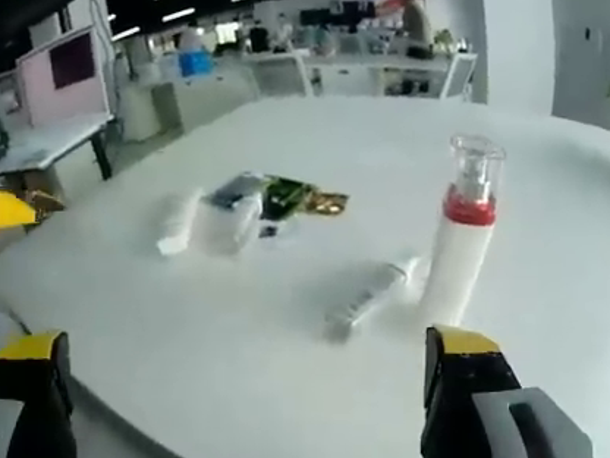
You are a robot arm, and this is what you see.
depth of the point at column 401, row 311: 28 centimetres.
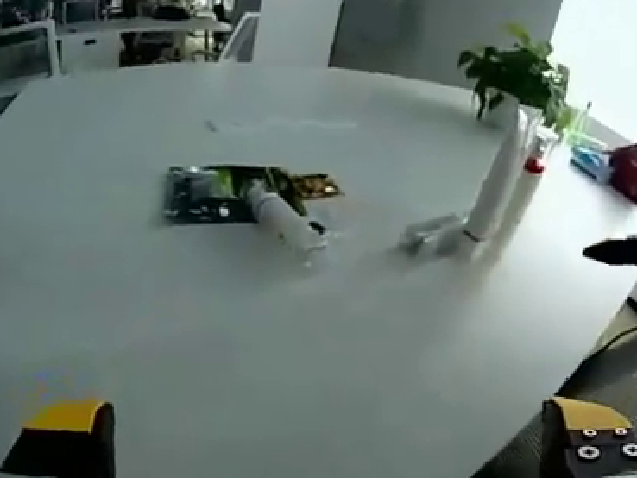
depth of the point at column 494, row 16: 217 centimetres.
